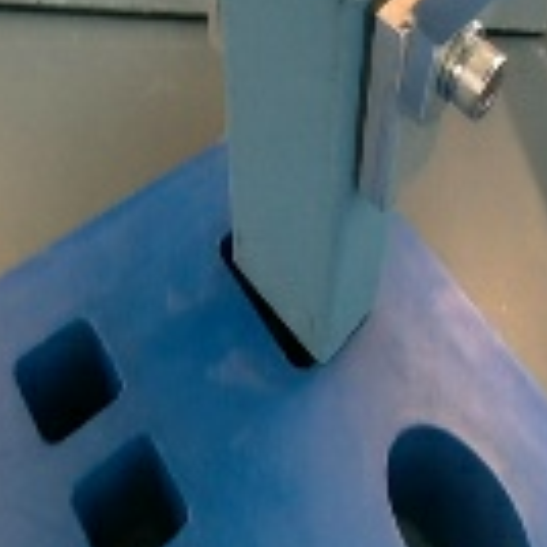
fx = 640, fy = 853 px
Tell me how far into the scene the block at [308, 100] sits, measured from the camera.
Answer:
The depth is 0.132 meters.
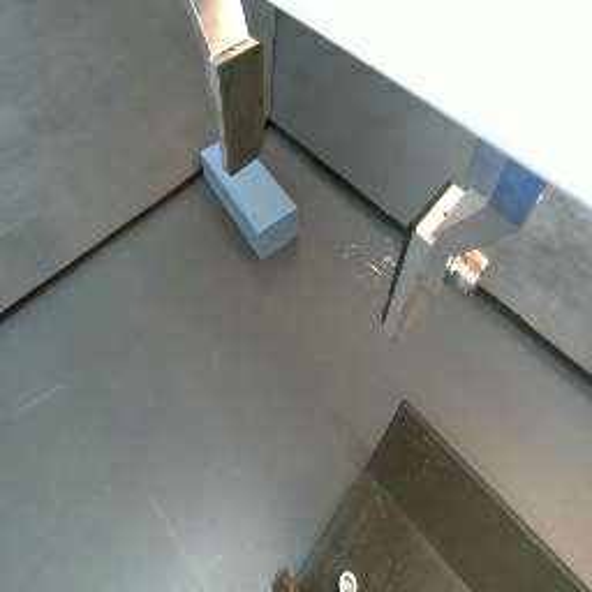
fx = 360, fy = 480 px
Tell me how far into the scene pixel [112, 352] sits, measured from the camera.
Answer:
The depth is 0.268 meters.
